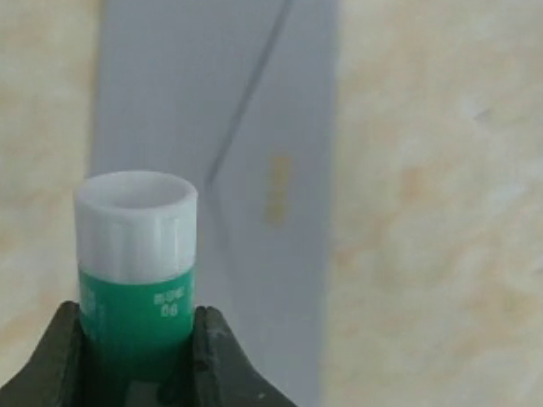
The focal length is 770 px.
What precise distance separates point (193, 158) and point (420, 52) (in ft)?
0.433

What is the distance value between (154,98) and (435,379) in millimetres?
186

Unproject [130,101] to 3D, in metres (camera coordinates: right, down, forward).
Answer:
(-0.059, -0.042, 0.312)

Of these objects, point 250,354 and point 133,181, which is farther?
point 250,354

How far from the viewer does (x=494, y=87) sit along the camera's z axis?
0.406m

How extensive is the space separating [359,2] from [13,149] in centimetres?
17.9

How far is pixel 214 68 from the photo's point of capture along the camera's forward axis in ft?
1.089

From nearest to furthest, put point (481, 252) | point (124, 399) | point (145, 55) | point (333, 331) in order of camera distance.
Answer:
1. point (124, 399)
2. point (145, 55)
3. point (333, 331)
4. point (481, 252)

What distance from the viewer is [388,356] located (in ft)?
1.185

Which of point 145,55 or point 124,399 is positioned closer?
point 124,399

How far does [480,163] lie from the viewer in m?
0.397

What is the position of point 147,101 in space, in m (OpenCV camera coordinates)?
(-0.052, -0.042, 0.315)

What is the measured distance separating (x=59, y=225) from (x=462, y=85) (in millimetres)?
214

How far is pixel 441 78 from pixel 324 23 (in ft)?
0.224

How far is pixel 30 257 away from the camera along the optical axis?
11.27 inches

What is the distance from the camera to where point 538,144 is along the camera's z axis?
0.416 metres

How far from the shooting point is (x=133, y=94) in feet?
1.026

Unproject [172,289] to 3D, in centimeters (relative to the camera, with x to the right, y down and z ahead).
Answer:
(-1.6, 1.4, 11.9)

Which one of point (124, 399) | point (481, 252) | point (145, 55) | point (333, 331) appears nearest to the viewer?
point (124, 399)

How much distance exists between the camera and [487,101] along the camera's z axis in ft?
1.324

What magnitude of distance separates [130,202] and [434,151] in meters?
0.287

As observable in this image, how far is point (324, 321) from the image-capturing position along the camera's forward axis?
0.347 meters
